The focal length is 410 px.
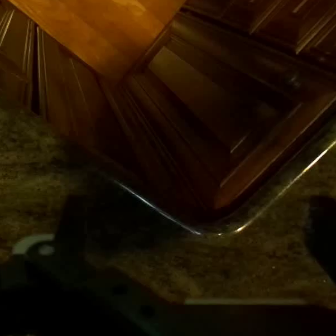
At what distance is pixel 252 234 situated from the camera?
54.3 cm

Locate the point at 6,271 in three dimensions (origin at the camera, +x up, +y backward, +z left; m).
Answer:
(-0.029, -0.109, 0.045)

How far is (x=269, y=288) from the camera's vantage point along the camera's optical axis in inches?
23.30

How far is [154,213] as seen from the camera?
497mm

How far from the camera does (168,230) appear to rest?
0.51 m

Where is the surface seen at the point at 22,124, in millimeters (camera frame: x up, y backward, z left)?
(46, -413, 152)

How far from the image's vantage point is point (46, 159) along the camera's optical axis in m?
0.43

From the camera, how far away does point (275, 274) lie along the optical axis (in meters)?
0.58

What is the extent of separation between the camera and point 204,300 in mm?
576

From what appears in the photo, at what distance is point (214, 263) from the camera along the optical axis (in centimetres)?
54.9

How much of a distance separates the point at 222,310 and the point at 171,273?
458 millimetres

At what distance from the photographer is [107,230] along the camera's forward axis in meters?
0.49

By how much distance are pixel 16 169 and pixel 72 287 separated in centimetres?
36.7

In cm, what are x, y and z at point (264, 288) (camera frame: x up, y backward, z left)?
(-16.7, -58.9, -13.2)

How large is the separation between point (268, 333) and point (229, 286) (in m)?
0.50

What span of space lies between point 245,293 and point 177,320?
535mm
